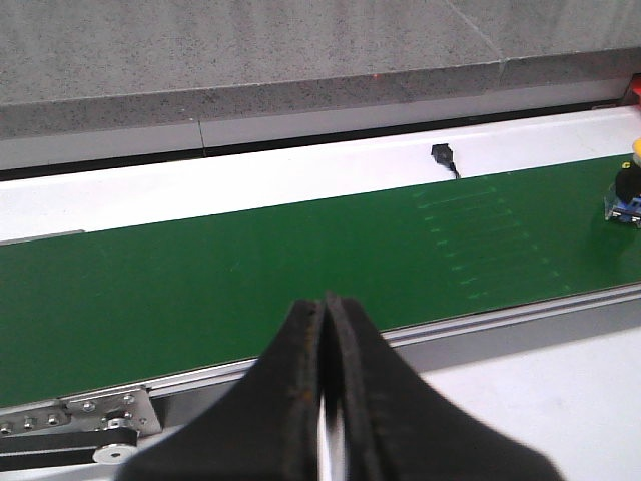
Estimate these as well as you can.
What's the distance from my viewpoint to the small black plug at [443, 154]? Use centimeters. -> Approx. 61.1 centimeters
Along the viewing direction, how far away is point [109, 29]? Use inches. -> Approx. 25.6 inches
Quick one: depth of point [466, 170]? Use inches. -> Approx. 23.7 inches
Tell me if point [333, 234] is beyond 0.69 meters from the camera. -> No
